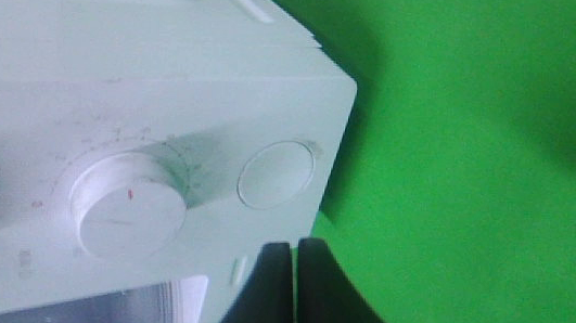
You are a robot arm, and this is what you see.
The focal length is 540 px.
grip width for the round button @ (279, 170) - 3.5cm
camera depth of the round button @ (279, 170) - 22.4cm
